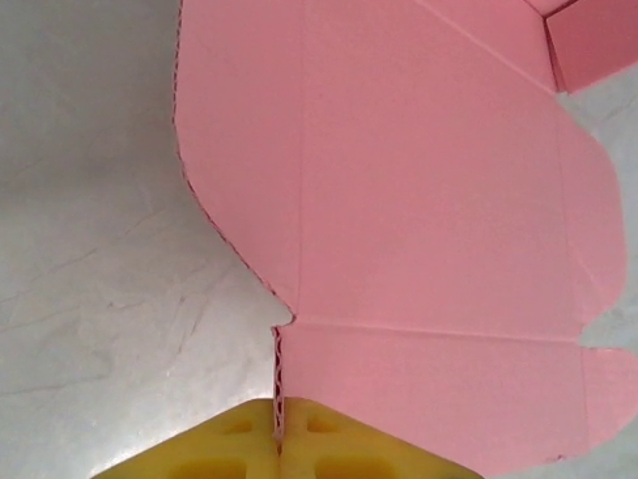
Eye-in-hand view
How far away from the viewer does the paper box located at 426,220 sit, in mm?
Approximately 151 mm.
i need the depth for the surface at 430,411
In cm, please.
Roughly 14.0 cm from the viewpoint.
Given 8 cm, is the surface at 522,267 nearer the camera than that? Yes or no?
No
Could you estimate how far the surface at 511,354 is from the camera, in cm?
Depth: 17.0 cm.
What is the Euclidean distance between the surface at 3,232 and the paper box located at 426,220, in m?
Around 0.134 m.
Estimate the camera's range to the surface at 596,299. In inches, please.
8.6 in or so.
